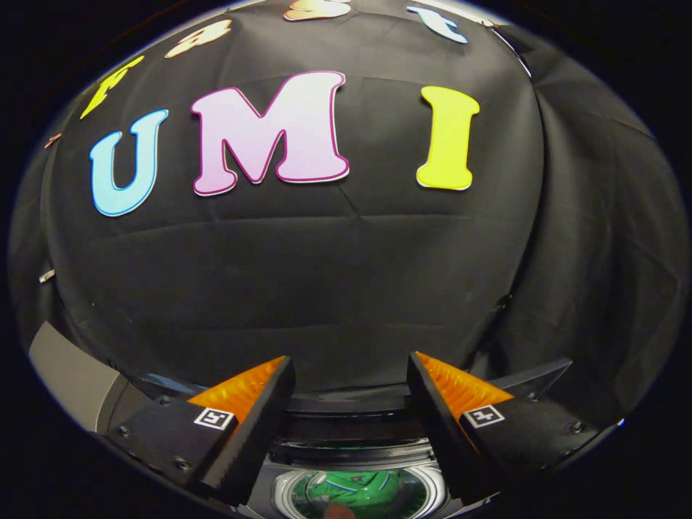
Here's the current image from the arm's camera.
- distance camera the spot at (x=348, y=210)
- The spot at (x=348, y=210) has a depth from the camera of 48.5 cm.
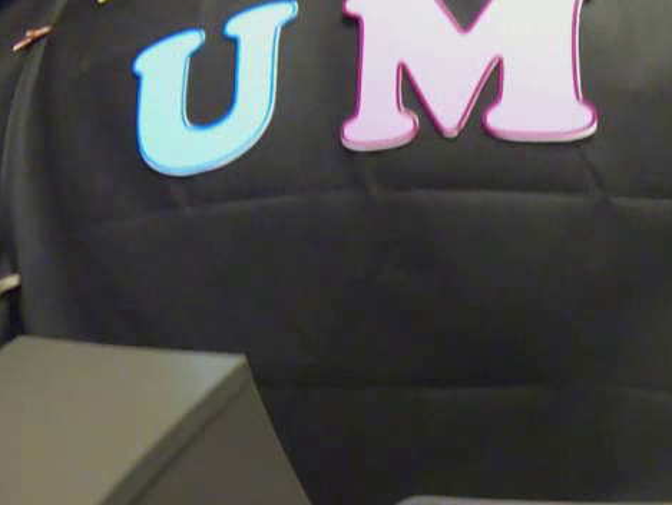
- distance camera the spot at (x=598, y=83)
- The spot at (x=598, y=83) has a depth from the camera of 50.5 cm.
